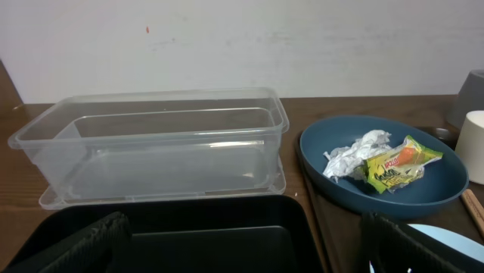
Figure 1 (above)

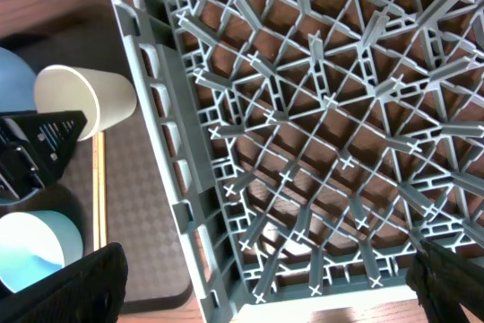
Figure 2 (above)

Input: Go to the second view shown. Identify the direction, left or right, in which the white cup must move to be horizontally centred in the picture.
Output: right
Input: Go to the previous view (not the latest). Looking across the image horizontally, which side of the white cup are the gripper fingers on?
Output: left
